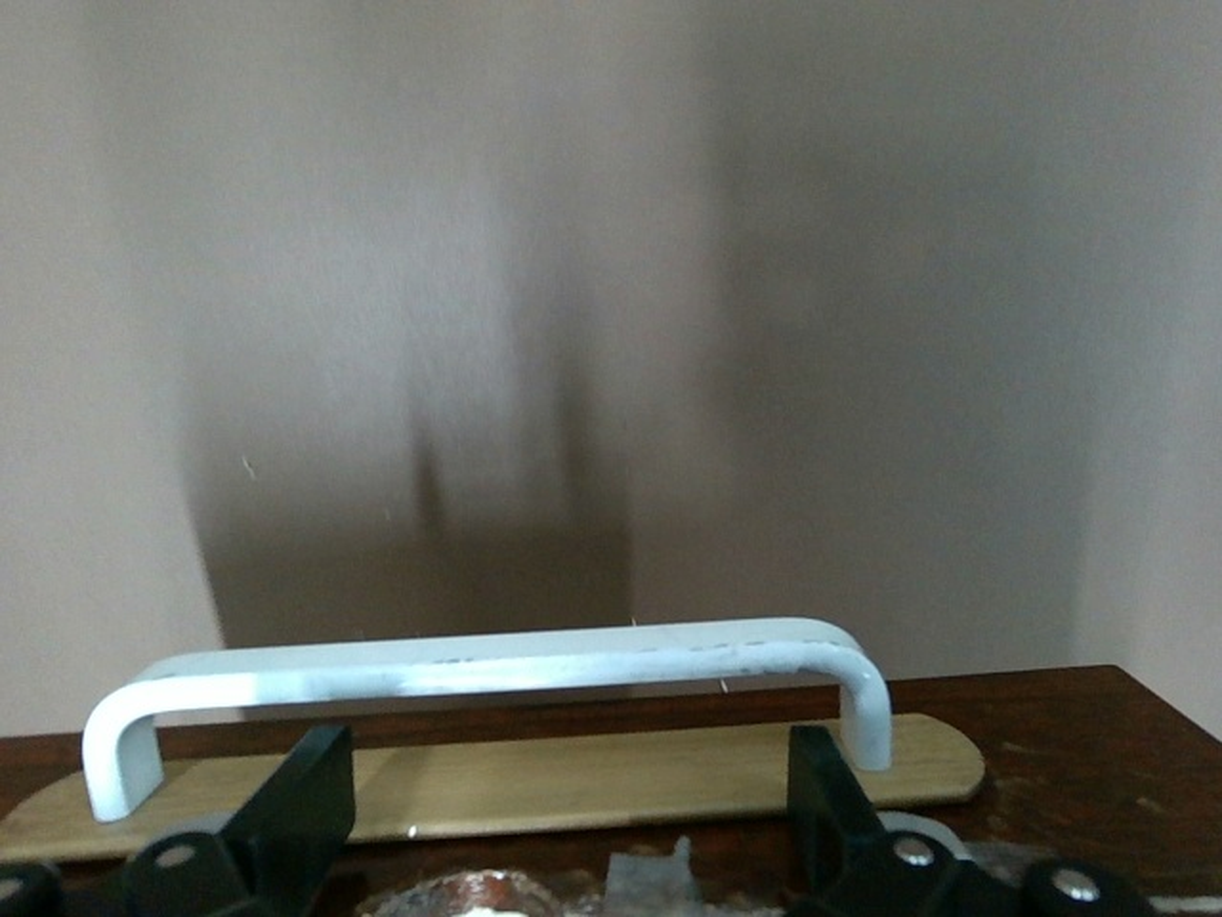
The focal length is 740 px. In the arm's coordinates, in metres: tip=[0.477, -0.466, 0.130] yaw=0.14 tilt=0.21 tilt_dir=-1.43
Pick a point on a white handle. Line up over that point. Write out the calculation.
White handle: pixel (592, 658)
Spot straight below the gripper: (590, 521)
Offset right in the picture ≈ 0.006 m
Offset up in the picture ≈ 0.026 m, after correcting for the viewing angle (in raw pixels, the point is below the landing spot)
Picture right, in the arm's axes = (cos(yaw), sin(yaw)) = (cos(0.14), sin(0.14)) = (0.990, 0.140)
Picture up, in the arm's axes = (-sin(yaw), cos(yaw)) = (-0.140, 0.990)
Move = offset right · picture right + offset up · picture up = 0.006 · (0.990, 0.140) + 0.026 · (-0.140, 0.990) = (0.002, 0.027) m
Goal = tip + move = (0.477, -0.466) + (0.002, 0.027) = (0.479, -0.439) m
Length of the move = √(0.002² + 0.027²) = 0.027 m
Lined up already (within 0.02 m)? 0.027 ≥ 0.02, so no
